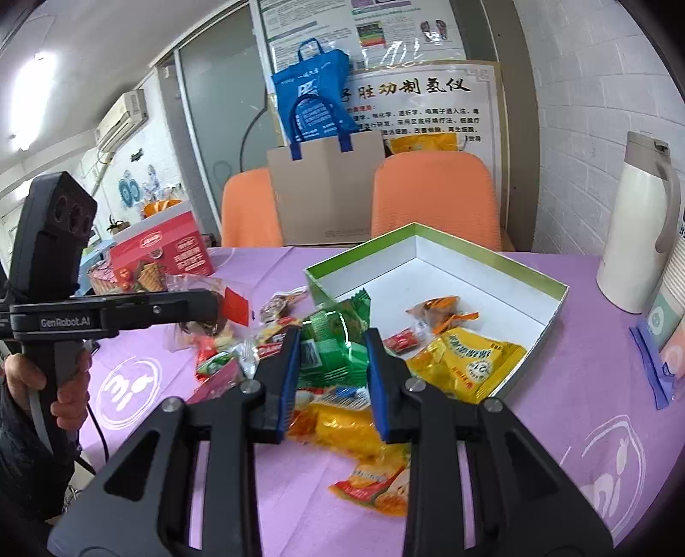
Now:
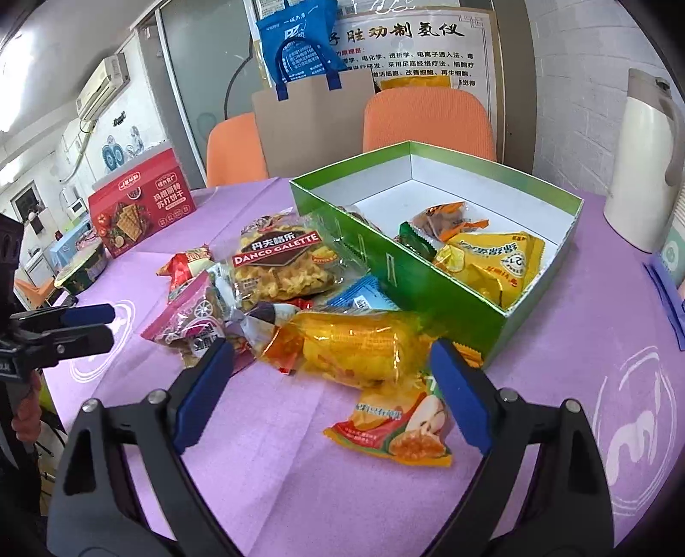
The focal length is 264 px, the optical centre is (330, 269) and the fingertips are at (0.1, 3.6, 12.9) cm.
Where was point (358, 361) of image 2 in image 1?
[357, 442]
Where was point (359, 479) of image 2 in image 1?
[353, 521]
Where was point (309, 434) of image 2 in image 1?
[318, 489]
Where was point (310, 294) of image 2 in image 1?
[322, 383]
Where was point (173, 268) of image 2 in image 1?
[200, 343]
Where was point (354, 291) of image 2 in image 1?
[358, 380]
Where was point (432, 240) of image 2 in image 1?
[427, 332]
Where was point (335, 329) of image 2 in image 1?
[341, 419]
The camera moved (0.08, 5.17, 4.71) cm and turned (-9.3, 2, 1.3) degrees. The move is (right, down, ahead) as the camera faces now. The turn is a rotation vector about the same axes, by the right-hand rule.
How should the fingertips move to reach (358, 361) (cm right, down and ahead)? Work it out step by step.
In image 1: (357, 442)
Lens distortion: too large to triangulate
Depth by eye ≈ 14.2 cm
Right of the camera ≈ 1.5 cm
Down from the camera ≈ 5.2 cm
From the fingertips = (right, down, depth) - fingertips = (1.5, 5.2, 14.2) - (0.1, 3.6, 12.9) = (1.4, 1.6, 1.3) cm
Between the fingers? no
